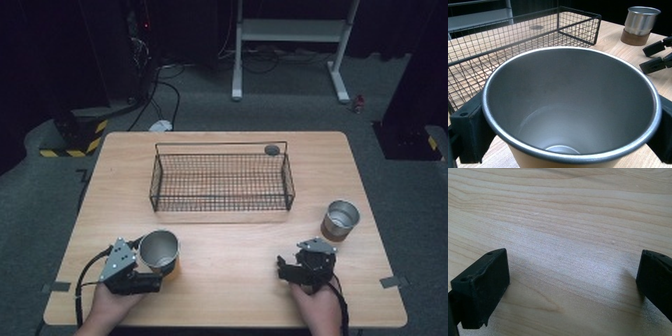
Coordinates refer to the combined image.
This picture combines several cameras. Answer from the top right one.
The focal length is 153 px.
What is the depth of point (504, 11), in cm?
180.8
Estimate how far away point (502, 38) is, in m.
0.451
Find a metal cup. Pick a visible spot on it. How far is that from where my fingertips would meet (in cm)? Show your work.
Where the fingertips would meet: pixel (562, 94), depth ~ 11.4 cm
Metal cup: pixel (569, 108), depth ~ 12.7 cm
Ahead = object depth - fingertip depth = 12.7 - 11.4 = 1.3 cm
Right of the fingertips ~ 0.7 cm
Down from the fingertips ~ 1.3 cm
Total distance = sqrt(ahead**2 + right**2 + down**2) = sqrt(1.3**2 + 0.7**2 + 1.3**2) = 2.0 cm
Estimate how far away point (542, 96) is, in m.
0.118
